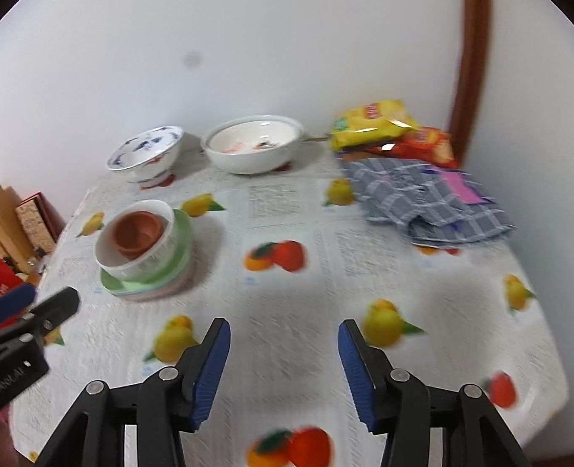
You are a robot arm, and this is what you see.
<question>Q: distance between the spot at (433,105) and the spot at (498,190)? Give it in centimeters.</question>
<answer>27.5</answer>
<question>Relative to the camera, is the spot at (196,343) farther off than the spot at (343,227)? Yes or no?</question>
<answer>No</answer>
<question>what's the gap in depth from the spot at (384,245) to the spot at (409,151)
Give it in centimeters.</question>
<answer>12.0</answer>
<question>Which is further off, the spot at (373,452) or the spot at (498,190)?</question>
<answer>spot at (498,190)</answer>
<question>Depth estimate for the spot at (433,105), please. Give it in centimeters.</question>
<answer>55.1</answer>
